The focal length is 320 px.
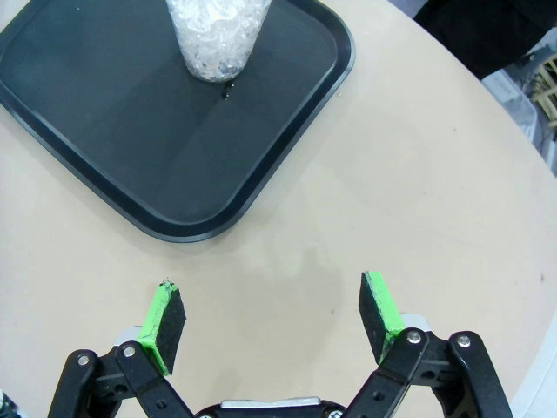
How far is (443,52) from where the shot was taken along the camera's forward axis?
313 mm

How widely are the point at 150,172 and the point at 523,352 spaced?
460mm

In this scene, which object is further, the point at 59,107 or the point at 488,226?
the point at 488,226

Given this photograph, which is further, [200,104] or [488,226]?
[488,226]

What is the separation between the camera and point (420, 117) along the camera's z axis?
0.291 meters

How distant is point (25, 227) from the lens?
21.4cm

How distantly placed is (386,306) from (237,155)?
0.175m

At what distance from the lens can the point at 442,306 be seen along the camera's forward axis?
271mm

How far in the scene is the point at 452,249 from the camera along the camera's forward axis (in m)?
0.280

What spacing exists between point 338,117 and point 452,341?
0.229 meters

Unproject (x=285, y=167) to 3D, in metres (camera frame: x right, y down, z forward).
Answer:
(0.003, -0.039, 0.258)

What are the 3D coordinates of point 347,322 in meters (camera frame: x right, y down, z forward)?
(0.055, 0.090, 0.251)

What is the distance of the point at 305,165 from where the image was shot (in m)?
0.262

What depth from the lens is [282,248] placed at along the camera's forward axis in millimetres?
250

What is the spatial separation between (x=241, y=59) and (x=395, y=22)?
213 millimetres

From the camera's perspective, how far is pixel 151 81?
237 millimetres

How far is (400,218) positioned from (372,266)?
5.2 cm

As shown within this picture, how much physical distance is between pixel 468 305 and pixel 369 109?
22.2 cm

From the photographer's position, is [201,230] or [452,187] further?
[452,187]

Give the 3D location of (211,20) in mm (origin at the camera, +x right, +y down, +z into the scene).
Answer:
(-41, -112, 155)

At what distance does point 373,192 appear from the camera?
0.270 metres
